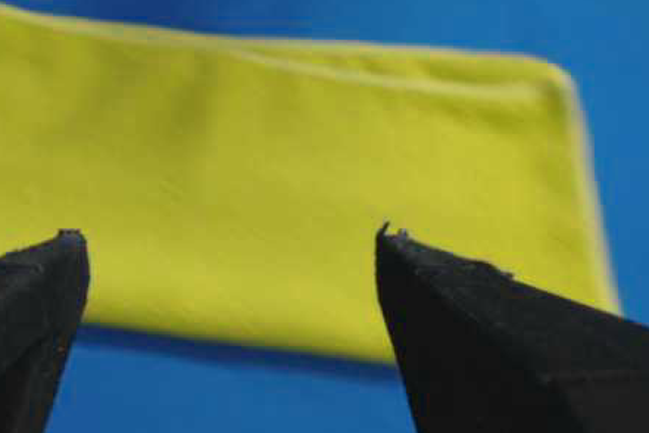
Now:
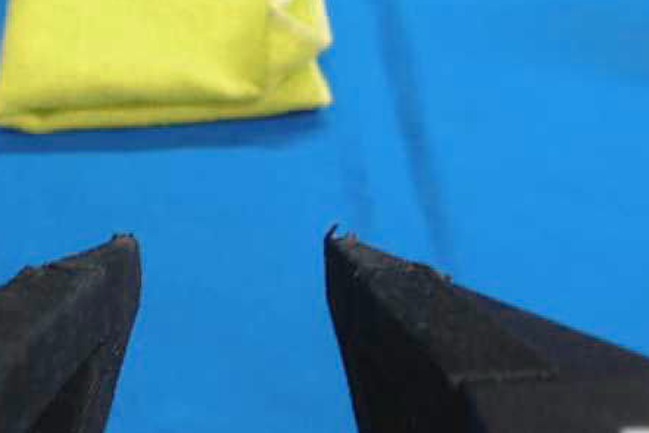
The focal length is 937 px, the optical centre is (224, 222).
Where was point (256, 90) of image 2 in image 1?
hidden
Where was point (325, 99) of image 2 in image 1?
hidden
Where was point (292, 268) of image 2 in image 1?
out of view
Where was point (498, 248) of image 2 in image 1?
out of view
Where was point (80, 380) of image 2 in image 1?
on the gripper
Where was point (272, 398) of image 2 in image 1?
out of view
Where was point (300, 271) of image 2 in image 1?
out of view
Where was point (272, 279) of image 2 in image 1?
out of view
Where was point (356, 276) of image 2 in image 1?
on the gripper
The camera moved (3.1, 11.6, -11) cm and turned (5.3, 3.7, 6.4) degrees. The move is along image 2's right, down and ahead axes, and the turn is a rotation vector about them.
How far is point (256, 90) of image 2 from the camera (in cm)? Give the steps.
Same point in image 1: hidden, so can't triangulate
Depth by eye ~ 40.2 cm
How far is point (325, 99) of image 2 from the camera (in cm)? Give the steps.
Same point in image 1: hidden, so can't triangulate
Depth by eye ~ 40.9 cm
